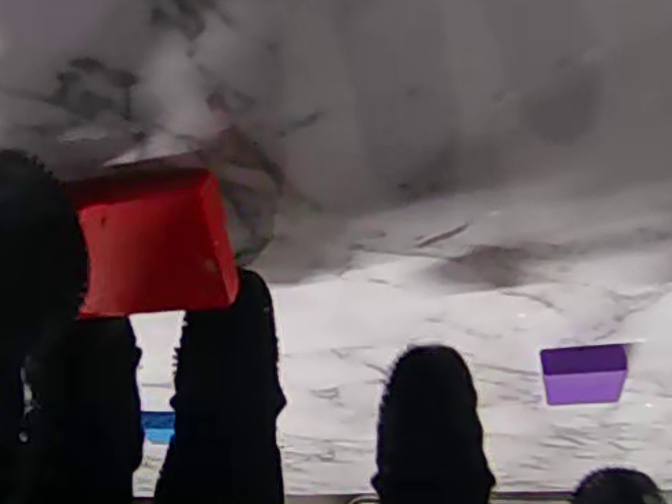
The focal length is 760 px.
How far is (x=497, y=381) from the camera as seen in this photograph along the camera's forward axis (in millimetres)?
242

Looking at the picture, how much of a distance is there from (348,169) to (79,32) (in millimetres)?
45

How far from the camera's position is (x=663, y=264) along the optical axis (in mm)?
150

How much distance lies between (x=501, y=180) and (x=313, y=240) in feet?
0.11

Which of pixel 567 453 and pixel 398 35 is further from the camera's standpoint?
pixel 567 453

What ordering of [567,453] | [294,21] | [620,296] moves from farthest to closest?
[567,453], [620,296], [294,21]

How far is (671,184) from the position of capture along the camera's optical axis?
4.71 inches

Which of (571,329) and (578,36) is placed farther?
(571,329)

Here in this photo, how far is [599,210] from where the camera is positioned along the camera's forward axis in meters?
0.13

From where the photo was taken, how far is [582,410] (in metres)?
0.29

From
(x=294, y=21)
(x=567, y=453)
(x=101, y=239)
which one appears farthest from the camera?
(x=567, y=453)

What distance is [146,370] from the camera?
0.724ft

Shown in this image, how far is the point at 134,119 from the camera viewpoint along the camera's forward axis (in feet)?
0.31

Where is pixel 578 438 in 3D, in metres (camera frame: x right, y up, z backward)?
(0.104, -0.082, -0.353)

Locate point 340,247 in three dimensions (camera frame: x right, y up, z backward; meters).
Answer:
(0.000, 0.001, -0.137)

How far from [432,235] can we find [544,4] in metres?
0.06

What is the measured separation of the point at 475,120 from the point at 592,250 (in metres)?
0.05

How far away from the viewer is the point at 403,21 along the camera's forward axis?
8.1 centimetres

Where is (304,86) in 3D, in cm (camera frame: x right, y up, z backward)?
(-0.4, 2.0, -9.1)

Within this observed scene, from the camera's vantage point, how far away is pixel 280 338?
0.635 ft

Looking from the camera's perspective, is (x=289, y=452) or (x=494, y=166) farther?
(x=289, y=452)

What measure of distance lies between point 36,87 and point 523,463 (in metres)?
0.39

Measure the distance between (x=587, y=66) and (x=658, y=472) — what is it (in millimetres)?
444
